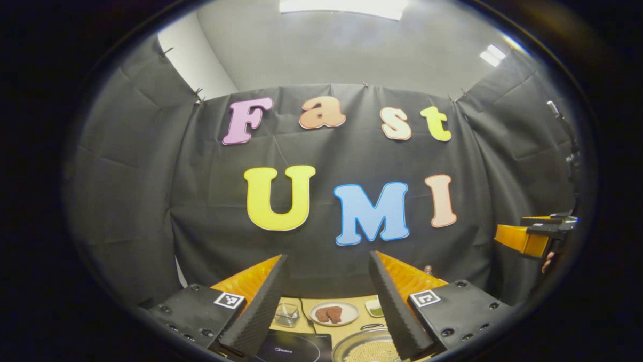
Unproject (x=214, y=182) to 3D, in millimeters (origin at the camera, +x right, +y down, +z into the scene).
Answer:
(-595, 9, 817)

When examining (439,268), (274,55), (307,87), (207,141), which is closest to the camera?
(439,268)

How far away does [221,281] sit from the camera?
688 millimetres

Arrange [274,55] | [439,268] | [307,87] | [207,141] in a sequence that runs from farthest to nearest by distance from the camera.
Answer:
1. [274,55]
2. [307,87]
3. [207,141]
4. [439,268]

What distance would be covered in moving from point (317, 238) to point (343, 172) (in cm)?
39.0

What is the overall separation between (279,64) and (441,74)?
2.73m

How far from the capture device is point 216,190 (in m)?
0.81

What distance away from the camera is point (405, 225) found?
2.508 feet

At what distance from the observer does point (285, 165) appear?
85.6 centimetres

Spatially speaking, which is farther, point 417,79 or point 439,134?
point 417,79

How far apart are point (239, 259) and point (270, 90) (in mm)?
1201

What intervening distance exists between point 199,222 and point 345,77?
116.17 inches

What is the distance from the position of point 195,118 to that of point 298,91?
78.2cm

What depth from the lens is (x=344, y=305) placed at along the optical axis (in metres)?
0.59

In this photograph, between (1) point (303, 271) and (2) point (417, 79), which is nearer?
(1) point (303, 271)

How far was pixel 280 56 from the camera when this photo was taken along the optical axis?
77.85 inches

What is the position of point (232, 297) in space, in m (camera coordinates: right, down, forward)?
(-0.048, 0.071, 0.061)

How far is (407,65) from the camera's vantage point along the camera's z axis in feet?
5.99

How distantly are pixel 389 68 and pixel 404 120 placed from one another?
1985 mm

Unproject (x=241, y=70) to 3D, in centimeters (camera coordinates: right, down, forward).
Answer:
(-144.0, -224.2, 217.8)

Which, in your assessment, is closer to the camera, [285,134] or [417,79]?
[285,134]

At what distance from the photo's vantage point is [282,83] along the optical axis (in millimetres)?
2580

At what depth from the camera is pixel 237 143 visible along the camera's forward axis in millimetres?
887
